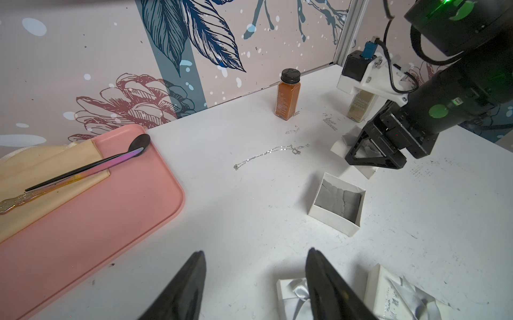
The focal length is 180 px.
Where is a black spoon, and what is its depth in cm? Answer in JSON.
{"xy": [141, 141], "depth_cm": 37.8}
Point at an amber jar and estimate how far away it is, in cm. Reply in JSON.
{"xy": [289, 86], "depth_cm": 40.4}
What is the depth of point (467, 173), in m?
0.369
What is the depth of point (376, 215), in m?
0.308
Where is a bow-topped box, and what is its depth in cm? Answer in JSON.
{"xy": [394, 299], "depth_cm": 20.3}
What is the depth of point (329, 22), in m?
0.611
